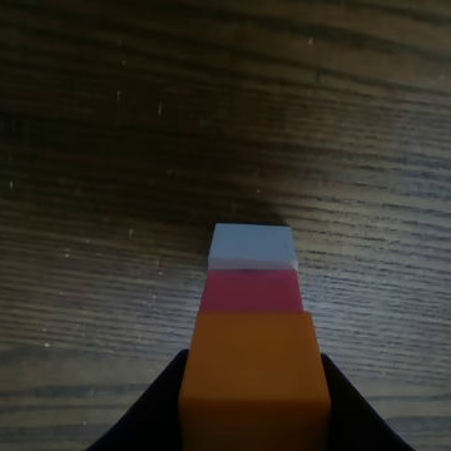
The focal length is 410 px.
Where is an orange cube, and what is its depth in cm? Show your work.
Position in the image: (254, 393)
Edges: (183, 381), (325, 381)
Apparent size = 325 - 183 = 142 px
Actual size ≈ 2.5 cm
Distance from the camera = focal length × actual size / apparent size = 410 × 2.5 / 142 = 7.2 cm
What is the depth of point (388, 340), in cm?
15.8
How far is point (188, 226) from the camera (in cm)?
14.1
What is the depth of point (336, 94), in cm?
12.5
